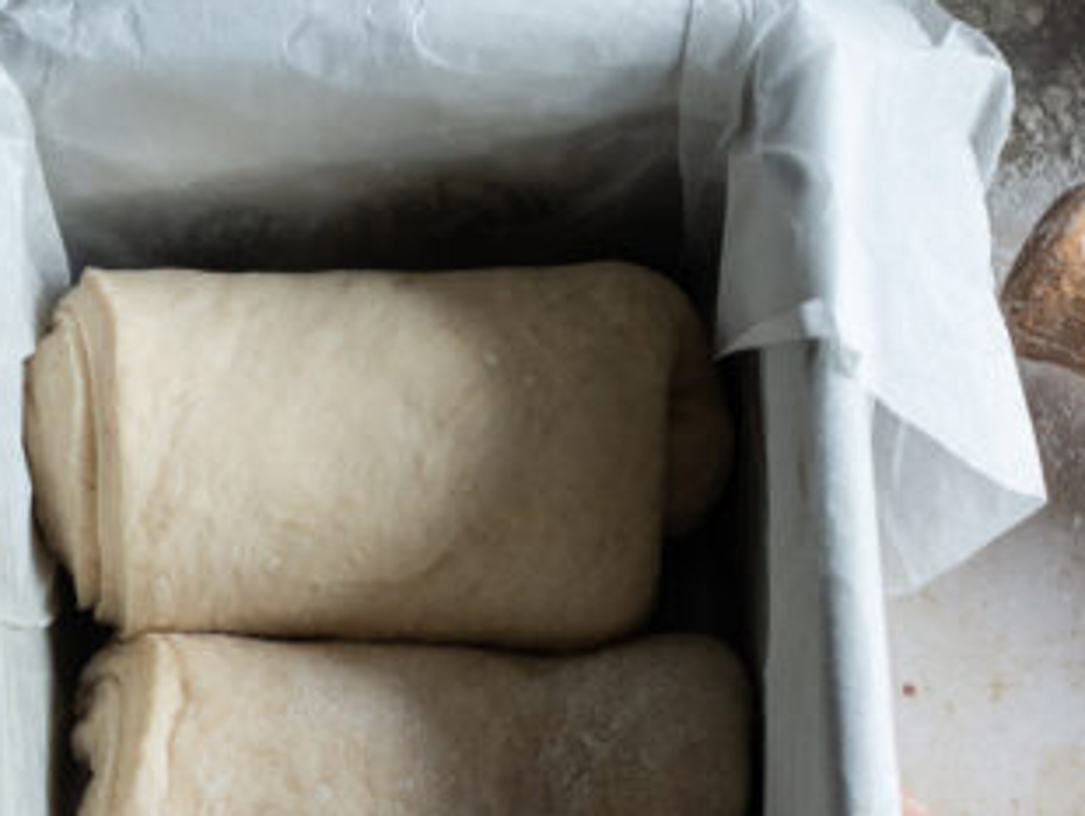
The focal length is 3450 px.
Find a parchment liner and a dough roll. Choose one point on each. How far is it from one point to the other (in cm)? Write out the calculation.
Parchment liner: at (876, 457), depth ≈ 52.4 cm
Dough roll: at (376, 453), depth ≈ 52.4 cm
Offset across the image ≈ 7.6 cm
Depth offset = 52.4 - 52.4 = 0.0 cm
Total distance = sqrt(offset across the image^2 + depth offset^2) = sqrt(7.6^2 + 0.0^2) = 7.6 cm
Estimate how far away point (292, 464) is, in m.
0.521
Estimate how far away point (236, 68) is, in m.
0.518
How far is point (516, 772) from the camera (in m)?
0.527
